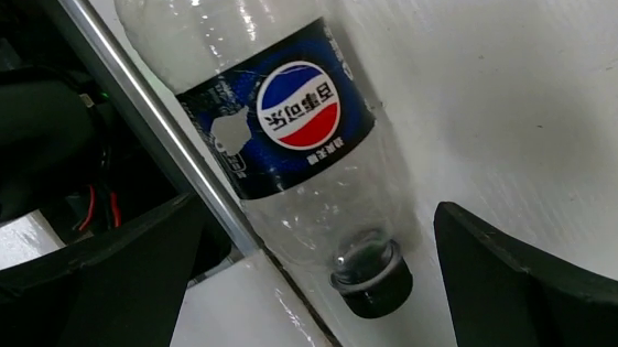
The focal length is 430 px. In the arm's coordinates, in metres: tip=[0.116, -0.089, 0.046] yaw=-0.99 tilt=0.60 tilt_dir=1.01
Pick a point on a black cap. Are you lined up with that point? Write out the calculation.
Black cap: at (380, 295)
Going straight down, the gripper lands at: (315, 207)
Error right in the image ≈ 0.023 m
Error up in the image ≈ -0.040 m
Image right, in the arm's axes = (cos(yaw), sin(yaw)) = (cos(-0.99), sin(-0.99)) = (0.549, -0.836)
Image up, in the arm's axes = (-sin(yaw), cos(yaw)) = (0.836, 0.549)
Move = error right * image right + error up * image up = 0.023 * (0.549, -0.836) + (-0.040) * (0.836, 0.549) = (-0.021, -0.041) m
Goal = tip + move = (0.116, -0.089) + (-0.021, -0.041) = (0.095, -0.130) m
Distance to move = sqrt((-0.021)^2 + (-0.041)^2) = 0.046 m
Lined up (within 0.02 m)? 0.046 >= 0.02, so no
